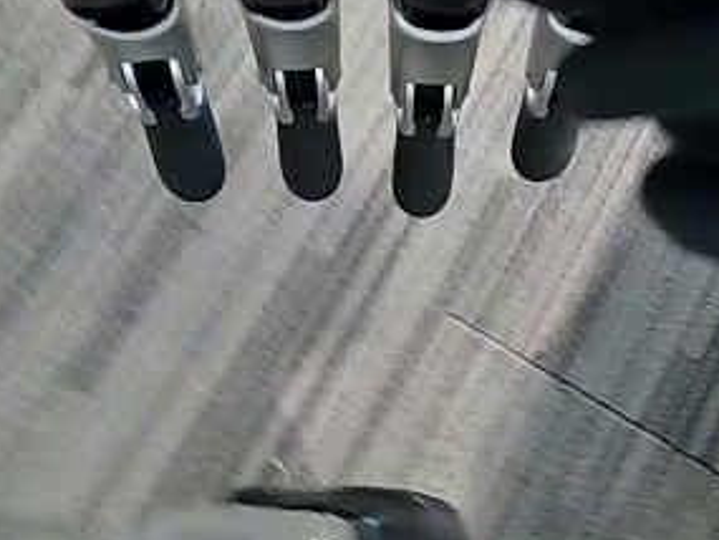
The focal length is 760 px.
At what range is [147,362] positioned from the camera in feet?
1.797

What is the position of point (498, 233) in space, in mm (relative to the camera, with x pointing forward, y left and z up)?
(590, -108, 28)

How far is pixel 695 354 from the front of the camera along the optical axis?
0.596m

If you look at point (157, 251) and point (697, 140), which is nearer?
point (697, 140)

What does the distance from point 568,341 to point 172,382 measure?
0.983 feet

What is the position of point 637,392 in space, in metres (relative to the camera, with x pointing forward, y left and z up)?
(0.587, -0.215, -0.095)

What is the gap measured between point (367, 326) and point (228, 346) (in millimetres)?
103

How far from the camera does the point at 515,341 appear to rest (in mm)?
581

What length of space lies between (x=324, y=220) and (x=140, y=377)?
176 millimetres

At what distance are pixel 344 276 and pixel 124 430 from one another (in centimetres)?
19.3

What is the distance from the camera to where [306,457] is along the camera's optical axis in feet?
1.809

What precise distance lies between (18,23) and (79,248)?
0.172 metres

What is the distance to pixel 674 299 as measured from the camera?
600mm

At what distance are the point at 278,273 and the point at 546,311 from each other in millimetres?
207

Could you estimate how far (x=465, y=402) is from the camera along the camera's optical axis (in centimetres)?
57.0

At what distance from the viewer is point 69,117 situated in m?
0.563

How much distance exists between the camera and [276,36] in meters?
0.153

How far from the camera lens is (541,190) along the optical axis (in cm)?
59.9

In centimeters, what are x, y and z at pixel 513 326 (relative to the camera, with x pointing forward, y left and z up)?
(58.2, -11.8, -4.4)
